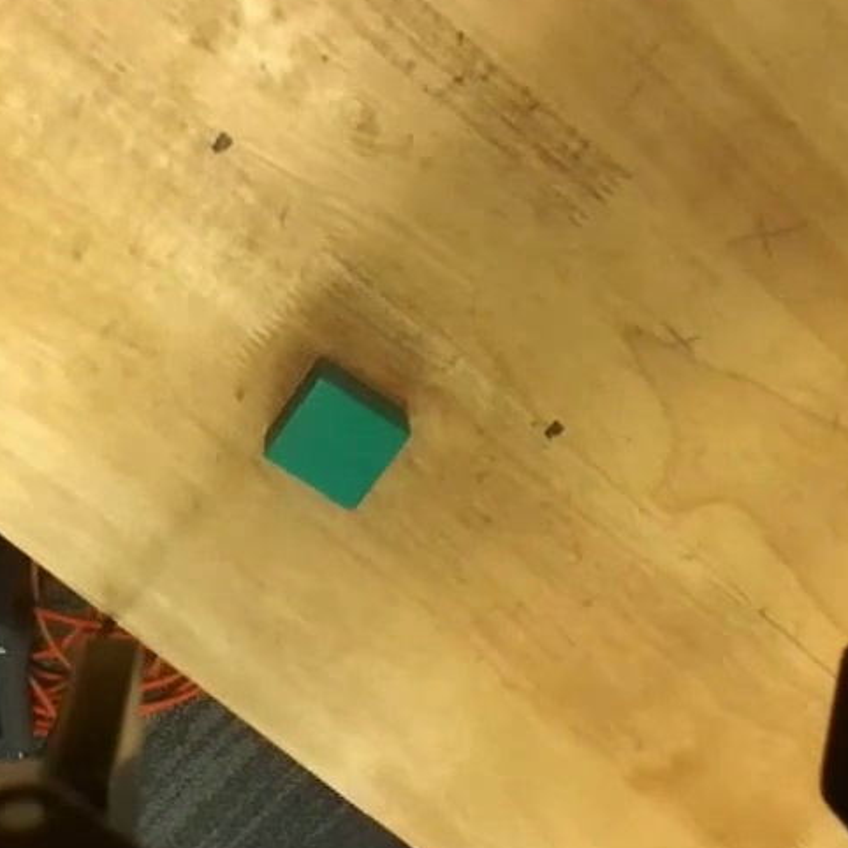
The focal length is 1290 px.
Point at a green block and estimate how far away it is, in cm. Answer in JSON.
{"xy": [335, 440], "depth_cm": 39.5}
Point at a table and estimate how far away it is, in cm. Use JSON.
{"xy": [806, 456], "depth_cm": 41.5}
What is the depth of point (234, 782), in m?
1.465
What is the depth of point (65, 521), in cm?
43.8
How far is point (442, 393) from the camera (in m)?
0.414
